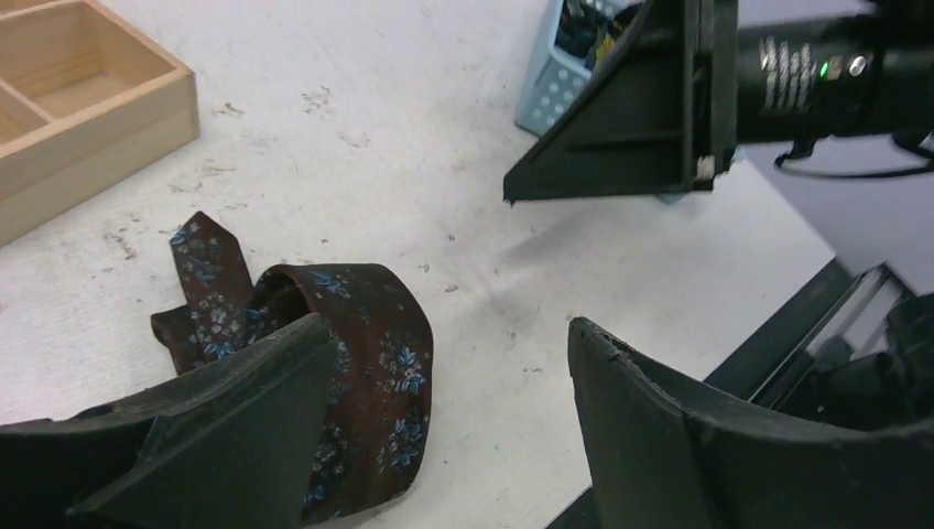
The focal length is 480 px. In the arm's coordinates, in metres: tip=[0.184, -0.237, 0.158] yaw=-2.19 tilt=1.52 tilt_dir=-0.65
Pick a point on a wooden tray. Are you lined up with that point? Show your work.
Wooden tray: at (83, 94)
Going straight down, the gripper lands at: (389, 396)
Offset right in the picture ≈ -0.201 m
Offset up in the picture ≈ 0.189 m
Picture right, in the arm's axes = (cos(yaw), sin(yaw)) = (cos(-2.19), sin(-2.19)) = (-0.580, -0.814)
Picture up, in the arm's axes = (-sin(yaw), cos(yaw)) = (0.814, -0.580)
Move = offset right × picture right + offset up × picture up = -0.201 × (-0.580, -0.814) + 0.189 × (0.814, -0.580) = (0.270, 0.054) m
Target = tip + move = (0.184, -0.237) + (0.270, 0.054) = (0.454, -0.183) m
Length of the move = √(0.270² + 0.054²) = 0.275 m
Lined up (within 0.02 m)? 0.275 ≥ 0.02, so no
